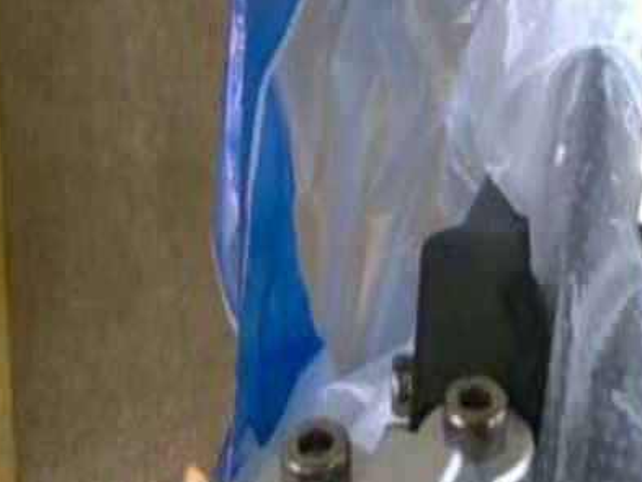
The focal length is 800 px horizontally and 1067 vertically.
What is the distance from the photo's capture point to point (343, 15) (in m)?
0.15

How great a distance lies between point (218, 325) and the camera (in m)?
0.53

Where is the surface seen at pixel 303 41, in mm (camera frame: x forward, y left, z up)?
(160, 3, 30)

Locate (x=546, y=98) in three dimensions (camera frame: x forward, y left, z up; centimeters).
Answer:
(10.5, -3.1, 1.5)

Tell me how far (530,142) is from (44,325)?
0.46 m

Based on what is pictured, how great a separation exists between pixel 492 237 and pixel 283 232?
6.3cm

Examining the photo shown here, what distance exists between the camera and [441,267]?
0.366ft

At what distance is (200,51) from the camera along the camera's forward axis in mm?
607

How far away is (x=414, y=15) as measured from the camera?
150 mm

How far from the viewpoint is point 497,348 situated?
10.0cm

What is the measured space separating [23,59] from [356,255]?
480mm

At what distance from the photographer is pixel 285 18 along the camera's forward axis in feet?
0.54

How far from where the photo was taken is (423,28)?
5.92 inches

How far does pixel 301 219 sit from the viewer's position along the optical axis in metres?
0.17

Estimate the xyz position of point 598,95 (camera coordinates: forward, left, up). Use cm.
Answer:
(9.8, -3.6, 1.4)
